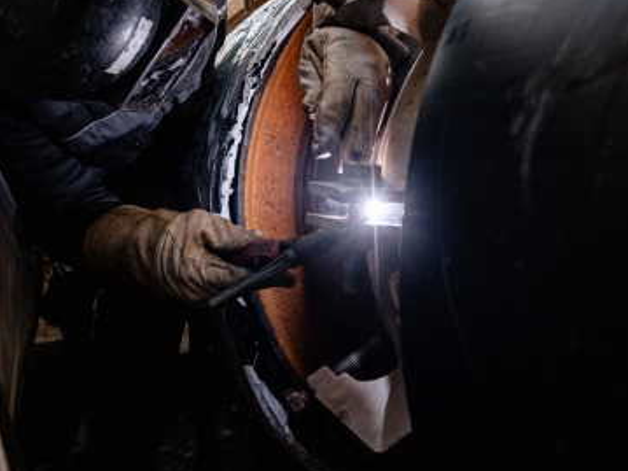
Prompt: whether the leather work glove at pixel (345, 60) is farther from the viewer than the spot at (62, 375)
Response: No

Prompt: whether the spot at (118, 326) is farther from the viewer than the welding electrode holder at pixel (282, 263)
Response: Yes

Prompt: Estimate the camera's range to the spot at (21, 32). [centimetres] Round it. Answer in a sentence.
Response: Relative to the camera, the spot at (21, 32) sits at a depth of 92cm.

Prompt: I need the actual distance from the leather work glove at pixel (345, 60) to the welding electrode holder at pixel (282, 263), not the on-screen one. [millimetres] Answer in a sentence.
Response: The distance separating the leather work glove at pixel (345, 60) and the welding electrode holder at pixel (282, 263) is roughly 295mm.

